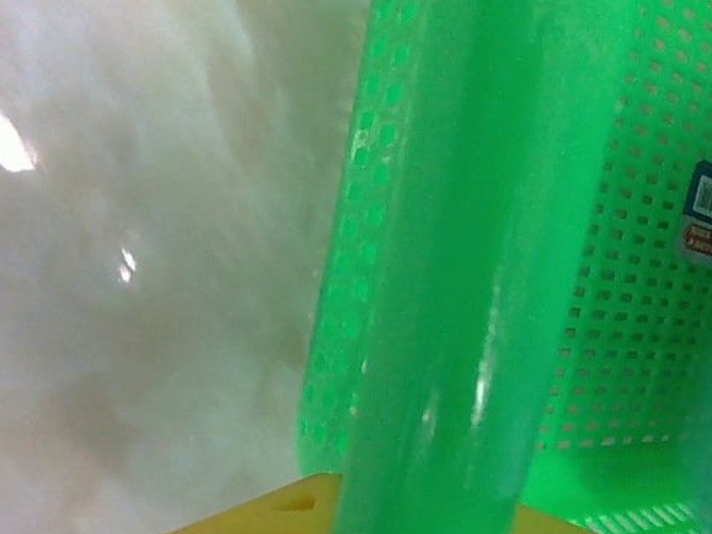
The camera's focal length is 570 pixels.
> What's farther from the viewpoint: pixel x=114, y=375 or pixel x=676, y=97?
pixel x=676, y=97
> I want to know how far pixel x=288, y=508 is from the camera. In cm, please.
7.7 cm
> distance from camera to pixel x=455, y=424? In cm, please.
4.4 cm
> Taking pixel x=138, y=161 as the reference, how far behind it is pixel x=573, y=420 in depth? In cm, please.
3.7 cm
> Tell me how far into the scene pixel x=224, y=496 sits, measured from the camera. In cm, please.
15.4 cm
> distance from pixel x=288, y=508 to pixel x=224, y=496? In cm, please.
8.7 cm
